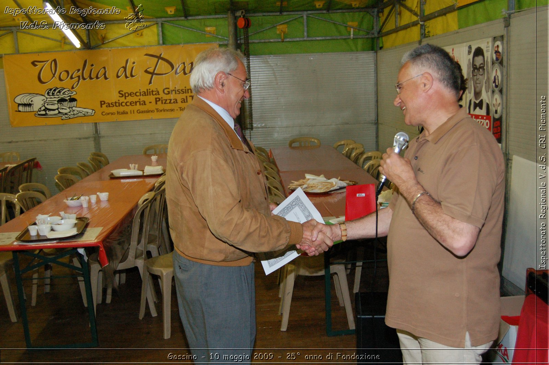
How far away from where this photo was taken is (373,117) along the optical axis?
860 cm

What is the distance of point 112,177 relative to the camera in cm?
563

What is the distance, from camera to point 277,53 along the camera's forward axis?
27.4 ft

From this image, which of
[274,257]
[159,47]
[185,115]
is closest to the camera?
[185,115]

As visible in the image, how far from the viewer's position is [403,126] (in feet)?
23.4

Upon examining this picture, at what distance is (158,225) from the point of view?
441cm

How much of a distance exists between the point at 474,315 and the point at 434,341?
0.18 m

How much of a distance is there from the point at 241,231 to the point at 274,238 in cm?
20

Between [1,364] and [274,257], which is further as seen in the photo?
[1,364]

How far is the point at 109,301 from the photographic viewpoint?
4.40m

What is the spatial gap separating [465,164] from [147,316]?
3.37 meters

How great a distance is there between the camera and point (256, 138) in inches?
337

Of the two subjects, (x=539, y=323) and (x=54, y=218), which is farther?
(x=54, y=218)

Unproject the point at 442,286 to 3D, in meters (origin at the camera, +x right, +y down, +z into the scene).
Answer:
(0.62, 0.39, 1.69)

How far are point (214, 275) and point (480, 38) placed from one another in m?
3.79

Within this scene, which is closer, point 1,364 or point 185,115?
point 185,115

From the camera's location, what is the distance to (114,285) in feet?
14.6

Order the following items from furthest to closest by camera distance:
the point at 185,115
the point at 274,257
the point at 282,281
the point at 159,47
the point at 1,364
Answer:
the point at 159,47 > the point at 282,281 > the point at 1,364 > the point at 274,257 > the point at 185,115

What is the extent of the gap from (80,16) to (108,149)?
2348mm

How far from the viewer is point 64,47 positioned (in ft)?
27.0

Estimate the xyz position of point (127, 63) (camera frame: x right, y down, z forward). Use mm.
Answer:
(-2675, -2165, 8234)

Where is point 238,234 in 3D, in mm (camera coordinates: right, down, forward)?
(-148, 218, 1892)

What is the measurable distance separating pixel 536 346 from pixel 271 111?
6.86 meters
